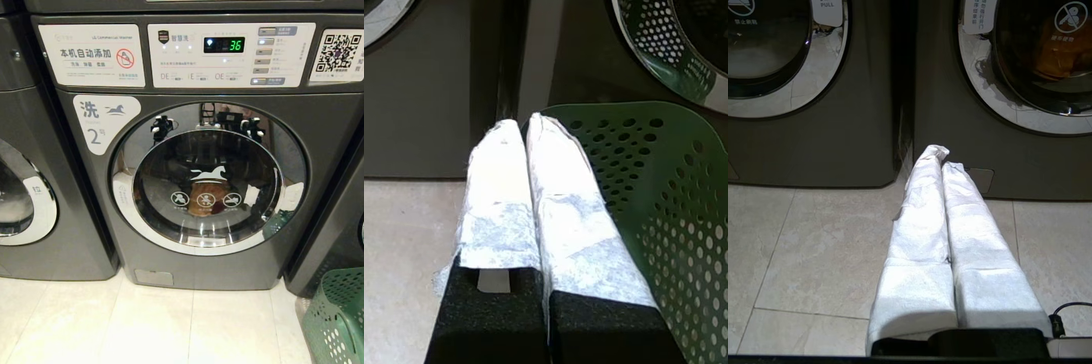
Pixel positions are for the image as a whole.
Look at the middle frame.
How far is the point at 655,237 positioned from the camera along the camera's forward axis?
2.954 ft

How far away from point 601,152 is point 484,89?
0.21 m

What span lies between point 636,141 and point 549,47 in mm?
208

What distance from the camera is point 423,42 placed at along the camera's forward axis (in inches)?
27.52

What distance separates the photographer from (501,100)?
2.902 ft

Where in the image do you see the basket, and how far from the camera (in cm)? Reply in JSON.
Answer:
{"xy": [682, 223], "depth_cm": 81.0}

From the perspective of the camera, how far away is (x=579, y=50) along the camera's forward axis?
0.69 meters

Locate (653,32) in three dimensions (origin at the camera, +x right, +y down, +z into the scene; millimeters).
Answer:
(133, -187, 645)

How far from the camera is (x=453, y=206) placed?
98.2 cm

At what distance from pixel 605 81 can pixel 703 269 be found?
300 mm

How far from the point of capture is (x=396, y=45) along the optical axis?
69.8 centimetres

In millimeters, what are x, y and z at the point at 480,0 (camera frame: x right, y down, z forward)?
(-90, -243, 657)

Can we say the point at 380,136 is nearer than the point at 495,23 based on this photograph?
No

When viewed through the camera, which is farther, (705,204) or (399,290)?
(399,290)

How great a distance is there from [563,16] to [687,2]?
0.15 m

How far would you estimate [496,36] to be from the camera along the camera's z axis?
73.1 centimetres

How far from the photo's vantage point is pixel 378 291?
2.850 ft

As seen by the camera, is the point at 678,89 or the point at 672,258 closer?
the point at 678,89
